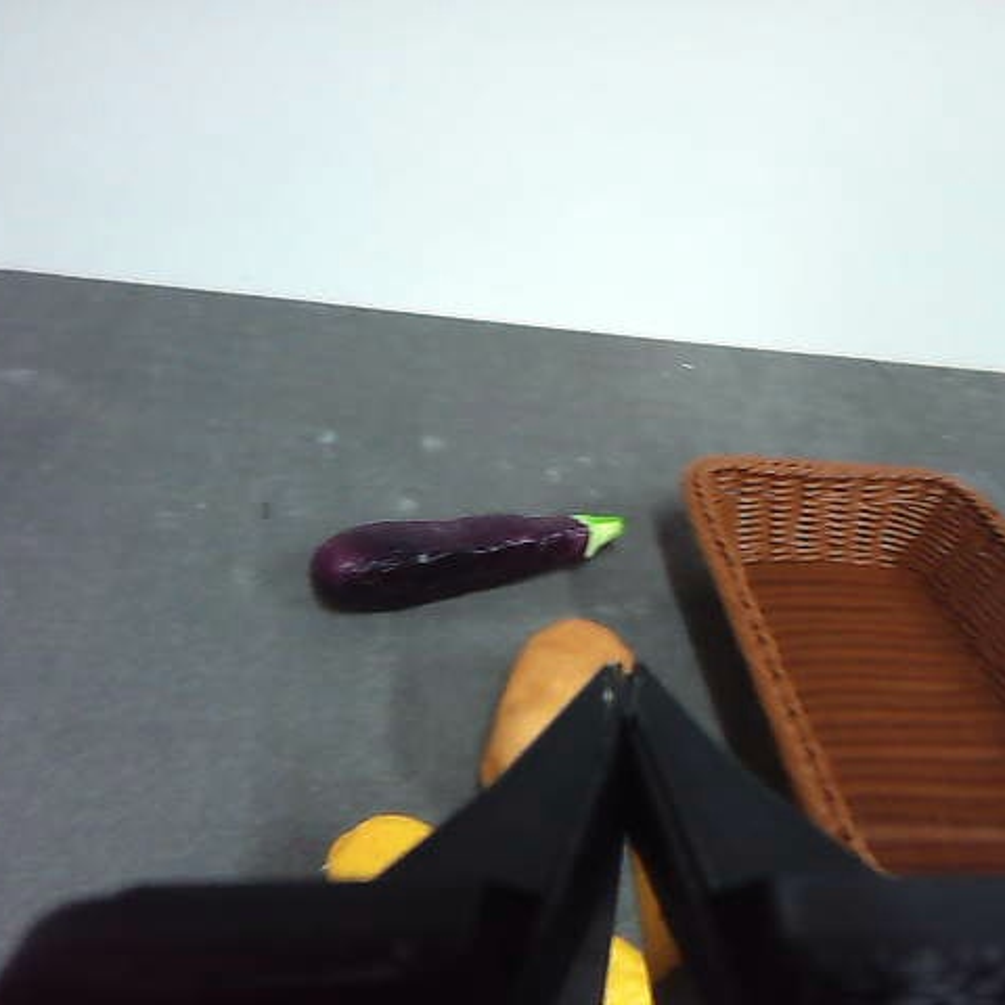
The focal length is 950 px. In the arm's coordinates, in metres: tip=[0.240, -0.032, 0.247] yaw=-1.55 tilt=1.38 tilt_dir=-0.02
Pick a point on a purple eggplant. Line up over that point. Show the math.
Purple eggplant: at (394, 564)
Spot straight below the gripper: below the picture
Gap right in the picture ≈ -0.072 m
Gap up in the picture ≈ 0.280 m
Picture right, in the arm's axes = (cos(yaw), sin(yaw)) = (cos(-1.55), sin(-1.55)) = (0.021, -1.000)
Picture up, in the arm's axes = (-sin(yaw), cos(yaw)) = (1.000, 0.021)
Move = gap right × picture right + gap up × picture up = -0.072 × (0.021, -1.000) + 0.280 × (1.000, 0.021) = (0.278, 0.078) m
Target = tip + move = (0.240, -0.032) + (0.278, 0.078) = (0.518, 0.046) m
Length of the move = √(0.278² + 0.078²) = 0.289 m
Already lined up (within 0.02 m)? 0.289 ≥ 0.02, so no
